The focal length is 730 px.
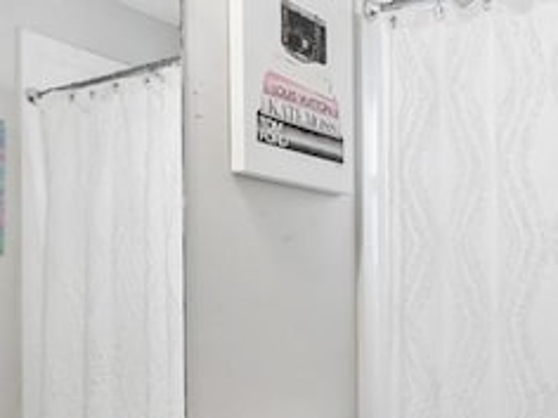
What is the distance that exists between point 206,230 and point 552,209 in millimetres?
795

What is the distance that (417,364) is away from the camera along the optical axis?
185cm

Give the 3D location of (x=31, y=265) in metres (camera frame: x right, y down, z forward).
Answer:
(-0.38, 0.10, 1.26)

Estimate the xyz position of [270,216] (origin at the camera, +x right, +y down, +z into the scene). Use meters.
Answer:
(-0.01, 0.02, 1.73)

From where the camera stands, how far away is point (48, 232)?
129 centimetres

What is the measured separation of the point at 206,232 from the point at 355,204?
0.59 metres

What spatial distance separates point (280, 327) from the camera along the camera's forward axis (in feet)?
5.67

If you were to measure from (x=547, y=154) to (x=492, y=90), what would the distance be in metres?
0.22

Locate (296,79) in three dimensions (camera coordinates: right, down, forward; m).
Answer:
(0.05, -0.30, 1.79)

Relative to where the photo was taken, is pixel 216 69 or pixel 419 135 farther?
pixel 419 135

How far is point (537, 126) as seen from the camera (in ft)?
5.65

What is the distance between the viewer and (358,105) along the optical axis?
2066mm

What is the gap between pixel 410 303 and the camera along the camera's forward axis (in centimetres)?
188

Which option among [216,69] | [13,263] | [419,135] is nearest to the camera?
[13,263]

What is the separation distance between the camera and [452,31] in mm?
1899

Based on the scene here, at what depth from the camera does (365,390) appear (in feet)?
6.42

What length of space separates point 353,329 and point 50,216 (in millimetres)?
948

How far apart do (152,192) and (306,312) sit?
545 millimetres

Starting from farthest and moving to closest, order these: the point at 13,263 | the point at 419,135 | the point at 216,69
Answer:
the point at 419,135 > the point at 216,69 > the point at 13,263

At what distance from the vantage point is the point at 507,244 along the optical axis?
1730 mm

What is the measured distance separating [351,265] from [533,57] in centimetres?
71
